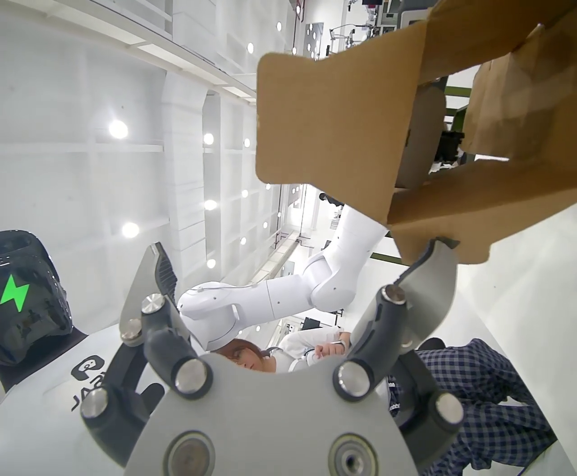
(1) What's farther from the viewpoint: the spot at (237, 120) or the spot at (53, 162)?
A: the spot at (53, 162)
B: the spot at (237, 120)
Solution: B
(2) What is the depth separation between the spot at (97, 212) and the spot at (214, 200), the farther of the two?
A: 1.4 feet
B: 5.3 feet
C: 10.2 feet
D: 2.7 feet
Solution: B
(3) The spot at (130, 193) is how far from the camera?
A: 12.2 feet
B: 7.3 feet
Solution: A
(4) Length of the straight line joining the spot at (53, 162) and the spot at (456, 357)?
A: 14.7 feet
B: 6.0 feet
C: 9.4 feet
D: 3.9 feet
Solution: A
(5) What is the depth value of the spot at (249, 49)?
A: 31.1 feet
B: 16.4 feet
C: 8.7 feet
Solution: B
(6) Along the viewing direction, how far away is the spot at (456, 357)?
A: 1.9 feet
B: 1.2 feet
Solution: A
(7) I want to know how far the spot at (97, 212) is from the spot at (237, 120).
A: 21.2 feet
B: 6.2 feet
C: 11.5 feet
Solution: C
